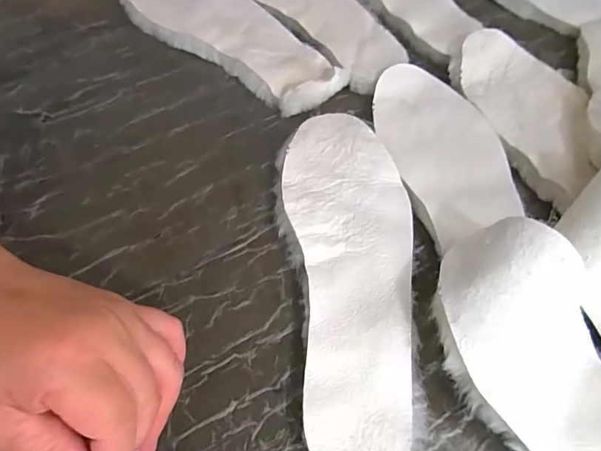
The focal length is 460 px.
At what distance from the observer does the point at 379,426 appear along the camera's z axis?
27.2 centimetres

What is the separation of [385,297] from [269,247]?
0.323ft

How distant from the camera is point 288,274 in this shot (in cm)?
34.0

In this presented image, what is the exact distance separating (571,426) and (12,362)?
11.33 inches

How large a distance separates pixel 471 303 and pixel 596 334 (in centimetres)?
10.5

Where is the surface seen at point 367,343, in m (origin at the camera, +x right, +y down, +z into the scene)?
(0.043, 0.075, 0.294)

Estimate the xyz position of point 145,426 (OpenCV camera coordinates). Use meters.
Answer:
(-0.077, 0.099, 0.231)

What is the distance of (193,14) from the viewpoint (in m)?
0.485

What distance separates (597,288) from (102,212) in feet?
1.189

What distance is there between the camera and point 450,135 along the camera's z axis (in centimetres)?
38.4

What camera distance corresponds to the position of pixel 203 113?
428 mm

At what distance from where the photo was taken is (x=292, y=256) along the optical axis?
0.333m

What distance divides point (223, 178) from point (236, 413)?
187mm

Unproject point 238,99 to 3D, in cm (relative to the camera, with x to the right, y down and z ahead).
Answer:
(-5.8, -11.9, 43.3)

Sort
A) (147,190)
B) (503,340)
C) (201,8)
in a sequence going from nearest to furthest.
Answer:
(503,340) < (147,190) < (201,8)

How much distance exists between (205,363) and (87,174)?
0.642ft

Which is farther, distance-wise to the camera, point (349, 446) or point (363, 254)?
point (363, 254)

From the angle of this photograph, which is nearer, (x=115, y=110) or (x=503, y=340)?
(x=503, y=340)

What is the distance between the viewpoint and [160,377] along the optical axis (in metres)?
0.236

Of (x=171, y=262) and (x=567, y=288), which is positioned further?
(x=171, y=262)

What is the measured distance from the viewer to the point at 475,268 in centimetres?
27.6

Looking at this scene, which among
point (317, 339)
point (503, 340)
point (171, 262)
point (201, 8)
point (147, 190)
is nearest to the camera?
point (503, 340)

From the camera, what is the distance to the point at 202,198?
0.377 meters
